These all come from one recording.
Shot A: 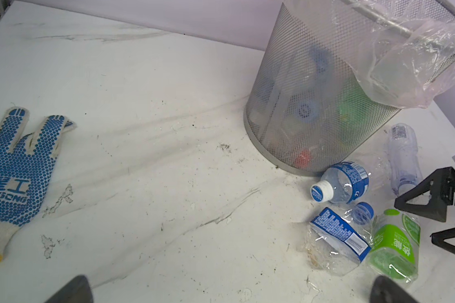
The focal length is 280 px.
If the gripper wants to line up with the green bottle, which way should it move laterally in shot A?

Right

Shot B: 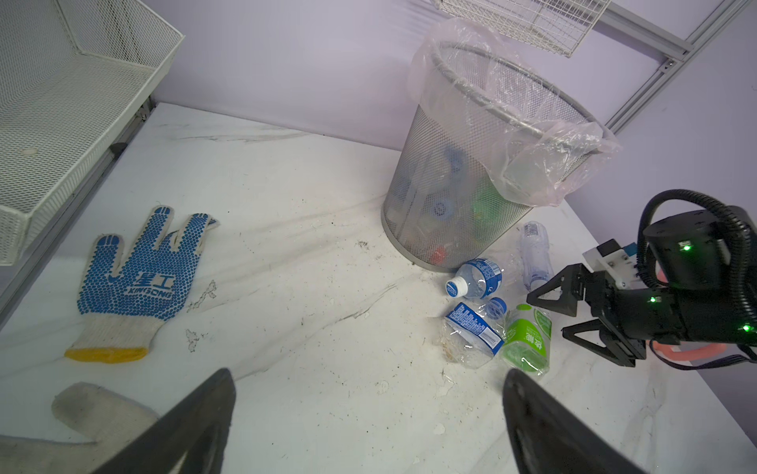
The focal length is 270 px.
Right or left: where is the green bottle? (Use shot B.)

Right

